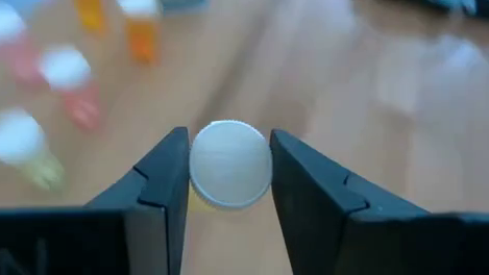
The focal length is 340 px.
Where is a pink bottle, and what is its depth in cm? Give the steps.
Position in the image: (64, 66)
Edges: (60, 95), (91, 76)
Apparent span = sqrt((91 - 60)^2 + (95 - 76)^2) = 36 px
Actual span ≈ 2.3 cm
Depth = focal length * actual span / apparent span = 340 * 2.3 / 36 = 21.7 cm
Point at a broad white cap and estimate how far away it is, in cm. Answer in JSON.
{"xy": [13, 134], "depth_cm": 18.0}
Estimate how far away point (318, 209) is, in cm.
7.2
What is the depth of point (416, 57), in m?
0.380
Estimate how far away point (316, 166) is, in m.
0.079
